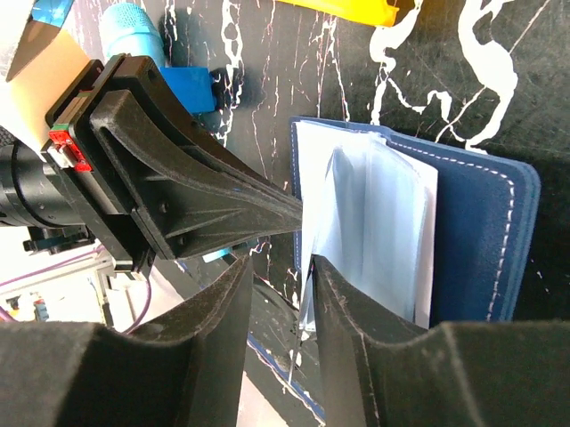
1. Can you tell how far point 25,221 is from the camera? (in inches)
approximately 7.1 inches
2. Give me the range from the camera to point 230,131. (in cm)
approximately 26.9 centimeters
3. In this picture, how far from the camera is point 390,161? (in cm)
approximately 14.5 centimeters
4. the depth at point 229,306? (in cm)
approximately 8.9 centimeters
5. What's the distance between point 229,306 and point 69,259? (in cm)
approximately 85.3 centimeters
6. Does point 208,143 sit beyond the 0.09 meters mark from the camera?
yes
